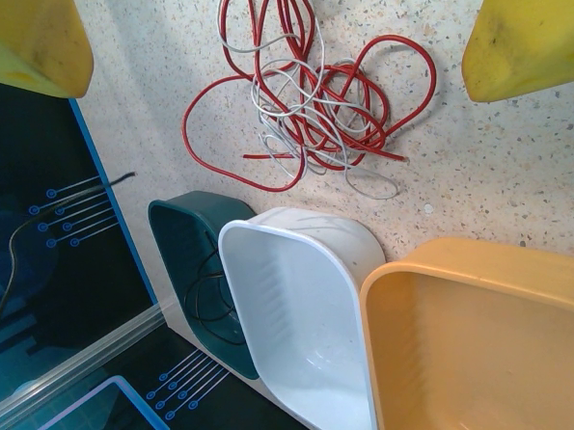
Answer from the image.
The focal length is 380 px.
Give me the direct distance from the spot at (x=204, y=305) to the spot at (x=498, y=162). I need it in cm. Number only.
45.1
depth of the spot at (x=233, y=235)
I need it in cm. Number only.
36.7
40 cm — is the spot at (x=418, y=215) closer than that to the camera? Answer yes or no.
yes
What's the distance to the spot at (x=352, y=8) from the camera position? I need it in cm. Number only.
24.8
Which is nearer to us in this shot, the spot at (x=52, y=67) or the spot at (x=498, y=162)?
spot at (x=52, y=67)
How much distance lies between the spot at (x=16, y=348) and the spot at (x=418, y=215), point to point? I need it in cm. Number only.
81.0
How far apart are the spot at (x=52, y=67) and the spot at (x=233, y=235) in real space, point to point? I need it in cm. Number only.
29.3
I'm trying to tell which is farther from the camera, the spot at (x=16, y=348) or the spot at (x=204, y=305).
spot at (x=16, y=348)
